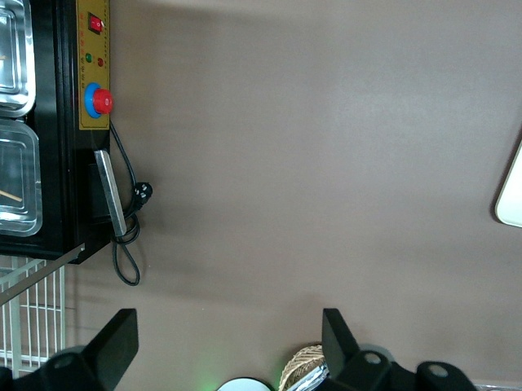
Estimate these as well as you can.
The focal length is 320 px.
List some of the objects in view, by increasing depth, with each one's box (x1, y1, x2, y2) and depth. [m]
- clear plastic container: [0, 119, 42, 237]; 0.477 m
- wicker basket: [278, 345, 325, 391]; 0.648 m
- white wire rack: [0, 256, 66, 377]; 0.701 m

